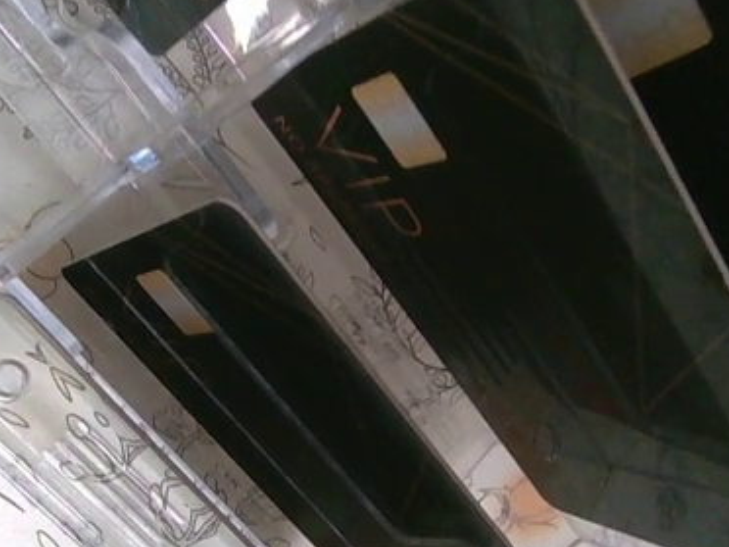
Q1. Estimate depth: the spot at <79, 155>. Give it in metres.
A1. 0.138 m

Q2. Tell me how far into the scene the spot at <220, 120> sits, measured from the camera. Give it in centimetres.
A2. 14.7 cm

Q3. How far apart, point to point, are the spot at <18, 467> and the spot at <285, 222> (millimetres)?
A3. 71 mm

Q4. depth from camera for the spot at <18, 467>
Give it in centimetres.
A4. 13.9 cm

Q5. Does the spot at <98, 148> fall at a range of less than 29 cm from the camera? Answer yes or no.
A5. yes

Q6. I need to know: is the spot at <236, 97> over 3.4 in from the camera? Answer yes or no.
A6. yes

